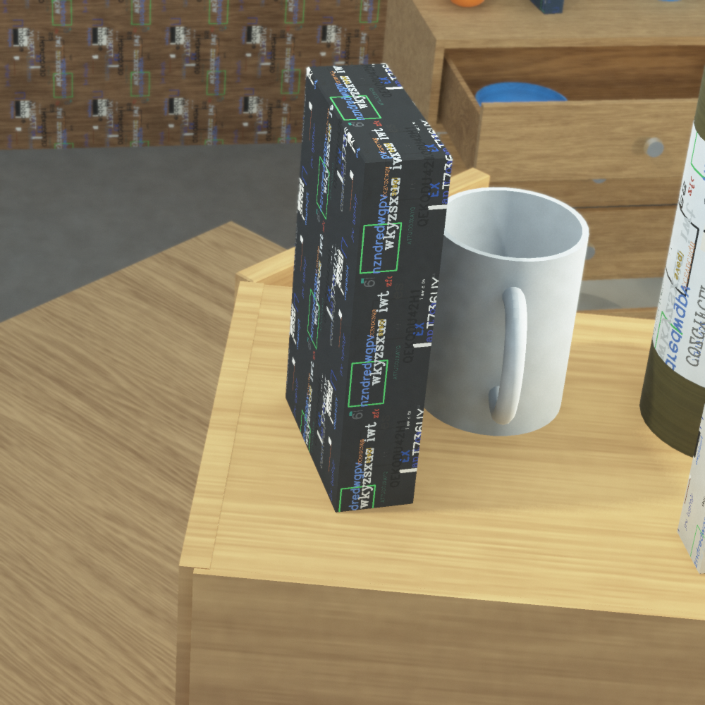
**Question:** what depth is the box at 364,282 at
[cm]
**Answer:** 73.4

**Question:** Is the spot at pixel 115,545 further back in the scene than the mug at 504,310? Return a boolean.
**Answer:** True

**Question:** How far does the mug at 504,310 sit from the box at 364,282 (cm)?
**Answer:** 10.8

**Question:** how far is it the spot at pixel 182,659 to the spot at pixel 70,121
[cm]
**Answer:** 296.8

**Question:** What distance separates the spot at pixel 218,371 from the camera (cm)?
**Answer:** 170.6

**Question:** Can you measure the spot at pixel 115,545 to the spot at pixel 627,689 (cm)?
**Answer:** 76.6

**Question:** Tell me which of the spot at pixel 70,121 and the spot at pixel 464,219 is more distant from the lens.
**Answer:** spot at pixel 70,121

